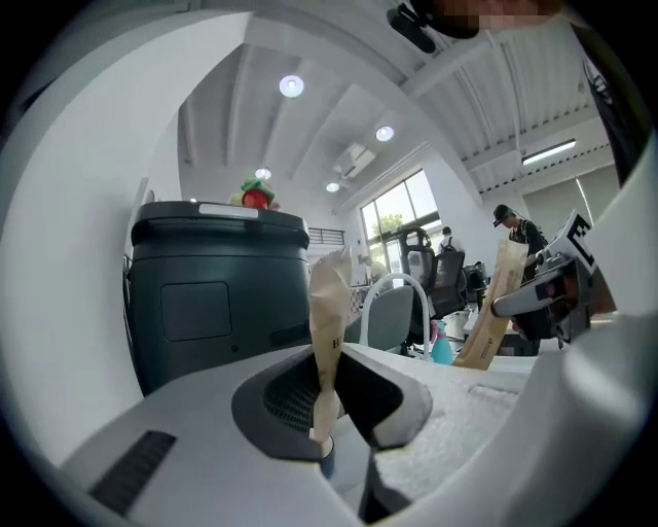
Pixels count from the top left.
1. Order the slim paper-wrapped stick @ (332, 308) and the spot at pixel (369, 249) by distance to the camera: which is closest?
slim paper-wrapped stick @ (332, 308)
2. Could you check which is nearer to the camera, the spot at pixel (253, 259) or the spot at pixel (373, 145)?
spot at pixel (253, 259)
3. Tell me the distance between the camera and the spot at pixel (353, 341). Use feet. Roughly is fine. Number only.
2
